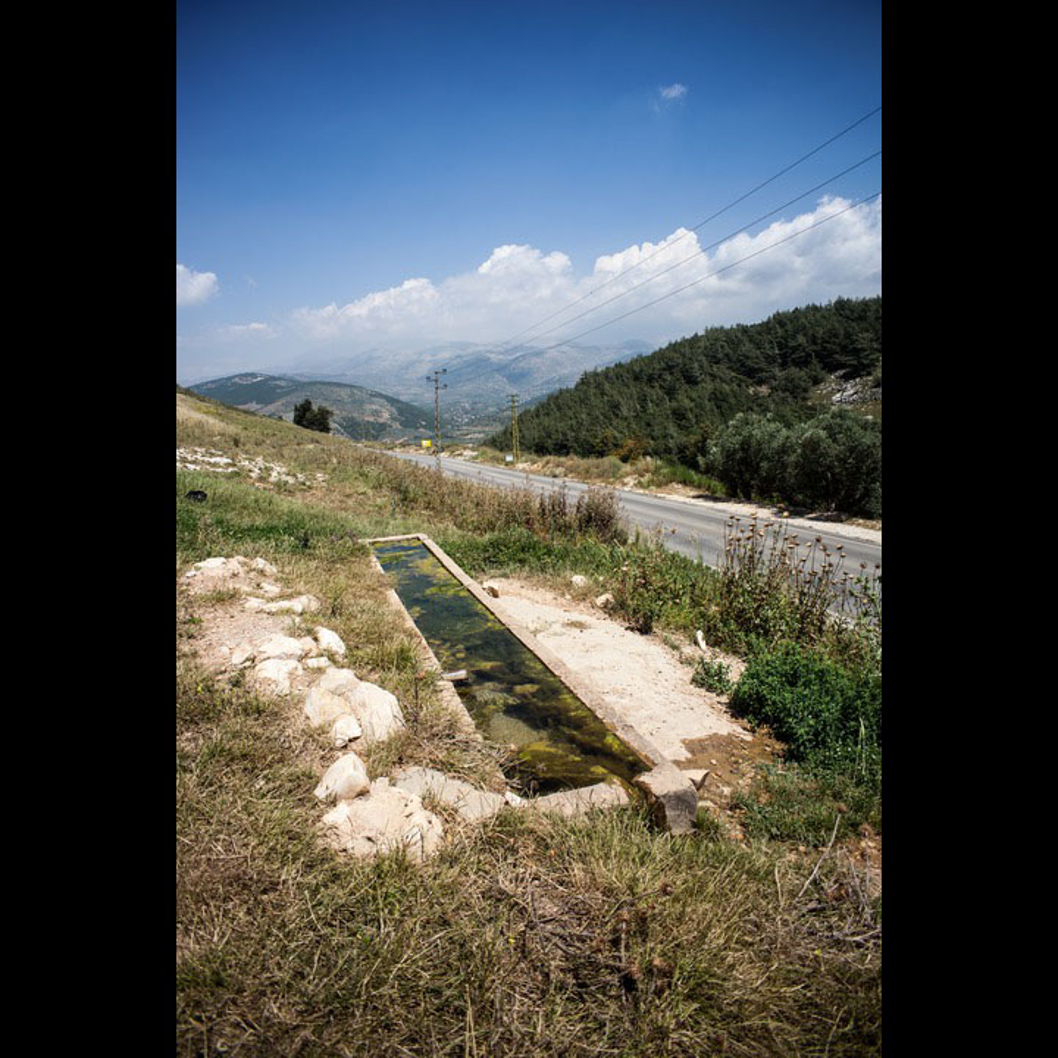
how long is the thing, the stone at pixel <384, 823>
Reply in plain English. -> Somewhere around 60 cm.
